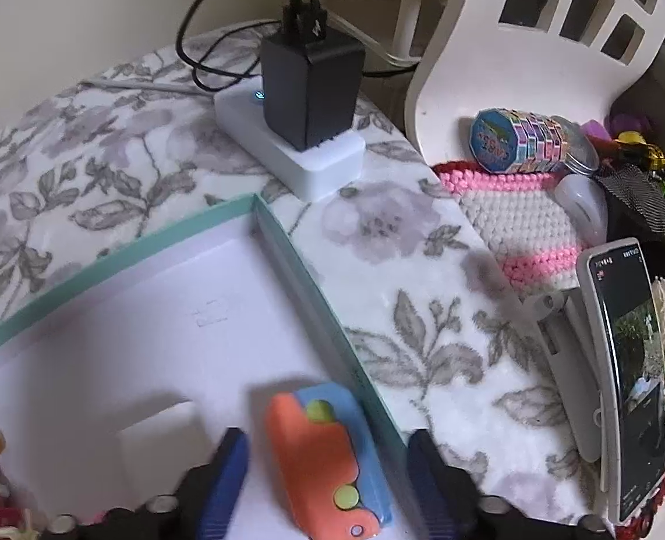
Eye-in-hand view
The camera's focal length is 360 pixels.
real distance the point at (301,38) to the orange-and-blue toy @ (324,464) (mm): 200
the point at (65,253) z distance from camera (mm): 195
sensor-to-point at (522,383) distance (mm): 177
distant one of the orange-and-blue toy @ (324,464), the point at (301,38): point at (301,38)
the point at (57,467) depth (from camera) (mm): 127
the point at (77,443) distance from the point at (391,85) (mm): 381
less depth (the point at (77,443) vs the point at (345,198)): point at (77,443)
line length the point at (65,253) to the point at (522,383) (mm): 300
